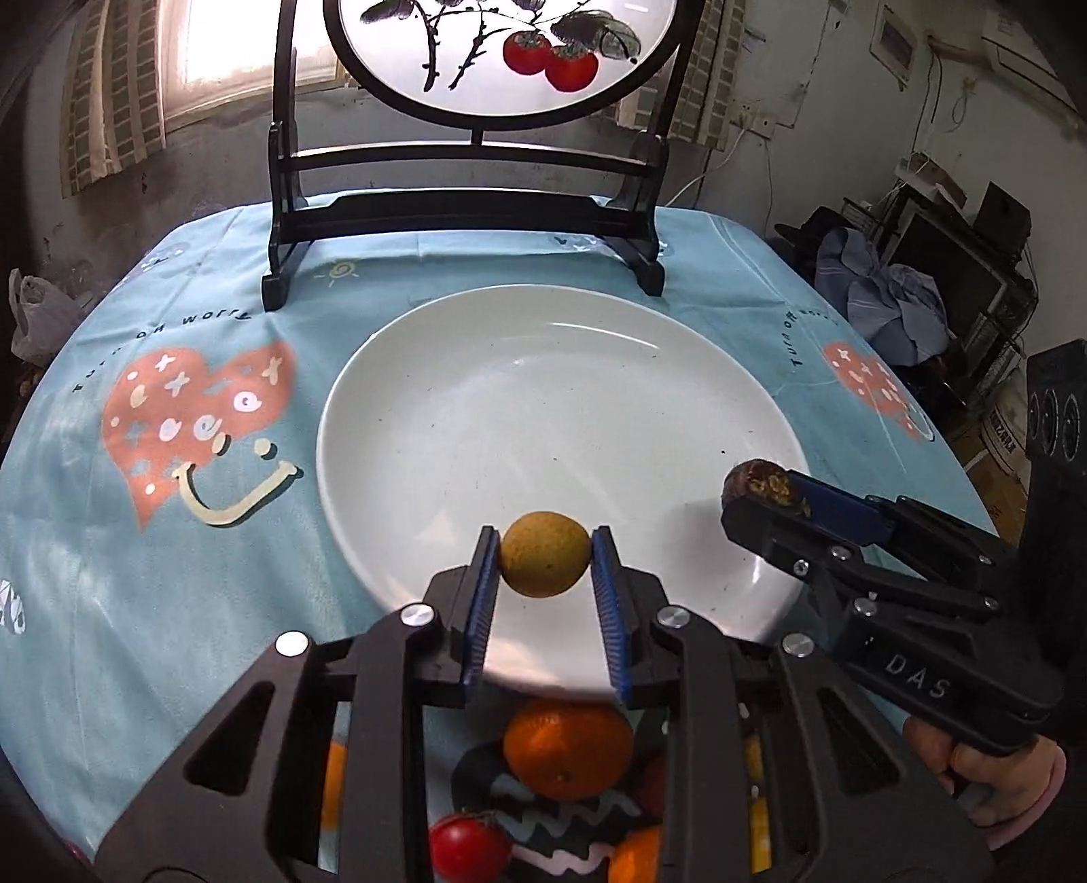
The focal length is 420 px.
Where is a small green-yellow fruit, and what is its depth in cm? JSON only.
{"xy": [545, 553], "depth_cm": 10.9}
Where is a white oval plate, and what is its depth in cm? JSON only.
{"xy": [492, 406], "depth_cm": 23.6}
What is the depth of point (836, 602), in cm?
8.3
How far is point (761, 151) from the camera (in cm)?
89.5
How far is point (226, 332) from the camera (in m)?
0.237
